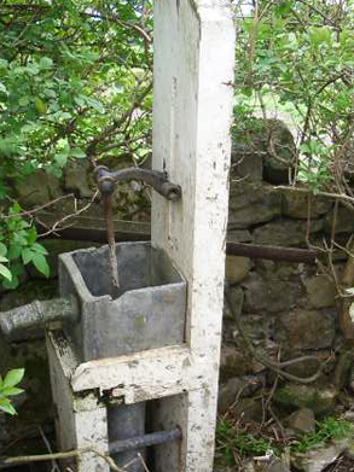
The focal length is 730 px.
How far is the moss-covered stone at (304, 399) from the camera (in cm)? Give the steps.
Edges: (273, 394), (335, 401)
True span ≈ 22.8 cm
Span in pixels = √((335 − 273)² + (401 − 394)²) = 62 px
Depth = focal length × true span ÷ span in pixels = 730 × 22.8 ÷ 62 = 268.5 cm
